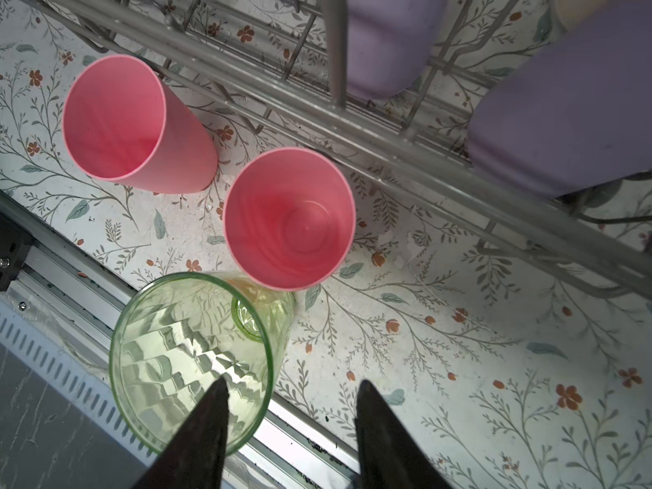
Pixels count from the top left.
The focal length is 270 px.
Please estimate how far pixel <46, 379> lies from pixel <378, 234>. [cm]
It comes to 38.3 centimetres.

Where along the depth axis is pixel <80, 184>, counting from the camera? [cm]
Depth: 27.1 centimetres.

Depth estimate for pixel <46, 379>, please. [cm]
It's about 26.8 centimetres away.

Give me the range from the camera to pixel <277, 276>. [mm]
Estimated at 172 millimetres.

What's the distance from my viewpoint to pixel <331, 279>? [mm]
The camera is 259 millimetres from pixel <331, 279>.

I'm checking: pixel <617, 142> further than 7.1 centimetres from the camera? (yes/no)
Yes.

